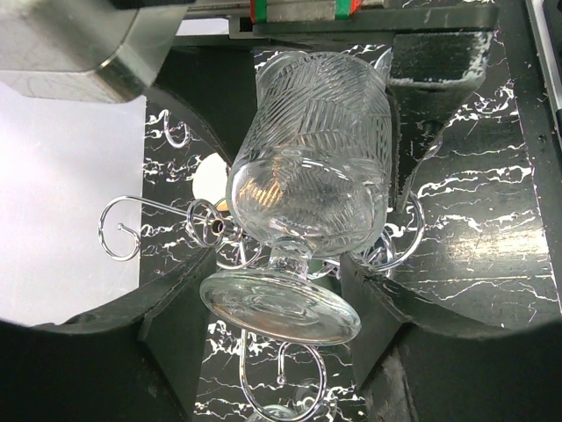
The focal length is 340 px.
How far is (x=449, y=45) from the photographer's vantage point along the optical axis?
0.08m

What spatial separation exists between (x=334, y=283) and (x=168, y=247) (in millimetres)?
356

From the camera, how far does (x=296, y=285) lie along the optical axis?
107 millimetres

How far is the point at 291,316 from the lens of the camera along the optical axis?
0.362ft

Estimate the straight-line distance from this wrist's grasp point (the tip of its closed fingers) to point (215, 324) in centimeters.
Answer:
51.4

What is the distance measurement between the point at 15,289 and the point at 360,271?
58.2 centimetres

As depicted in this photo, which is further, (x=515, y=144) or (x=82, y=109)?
(x=82, y=109)

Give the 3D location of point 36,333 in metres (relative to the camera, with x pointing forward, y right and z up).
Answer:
(0.041, -0.030, -0.014)

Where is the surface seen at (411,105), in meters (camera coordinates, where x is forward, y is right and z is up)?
(0.108, 0.041, 0.034)

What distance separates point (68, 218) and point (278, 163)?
0.60 metres

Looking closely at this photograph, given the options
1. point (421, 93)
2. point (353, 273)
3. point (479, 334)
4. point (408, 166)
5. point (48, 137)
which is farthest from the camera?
point (48, 137)

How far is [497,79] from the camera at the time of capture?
48.7 centimetres

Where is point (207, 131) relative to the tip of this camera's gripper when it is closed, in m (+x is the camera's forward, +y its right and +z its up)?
(0.024, -0.036, 0.061)

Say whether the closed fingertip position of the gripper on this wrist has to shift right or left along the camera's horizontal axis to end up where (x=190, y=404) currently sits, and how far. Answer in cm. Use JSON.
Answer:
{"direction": "left", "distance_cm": 2.6}

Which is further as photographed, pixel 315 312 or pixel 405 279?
pixel 405 279

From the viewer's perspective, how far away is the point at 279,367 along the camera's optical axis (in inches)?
21.27

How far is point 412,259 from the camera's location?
0.50 meters

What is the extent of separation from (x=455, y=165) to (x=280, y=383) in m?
0.43

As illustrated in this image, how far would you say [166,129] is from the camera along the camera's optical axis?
0.76 m

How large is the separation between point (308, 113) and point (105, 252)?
63.6 centimetres

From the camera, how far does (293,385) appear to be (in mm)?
536

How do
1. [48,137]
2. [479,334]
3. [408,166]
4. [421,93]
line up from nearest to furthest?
[479,334]
[421,93]
[408,166]
[48,137]

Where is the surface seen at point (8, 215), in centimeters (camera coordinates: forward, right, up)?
(50.9, -41.2, -0.2)

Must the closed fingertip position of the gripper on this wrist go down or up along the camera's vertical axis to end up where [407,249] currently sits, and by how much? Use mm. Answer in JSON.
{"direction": "down", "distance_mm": 32}

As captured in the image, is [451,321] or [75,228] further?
[75,228]

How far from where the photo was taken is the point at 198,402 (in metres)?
0.60

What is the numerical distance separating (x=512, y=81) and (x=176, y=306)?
1.894 ft
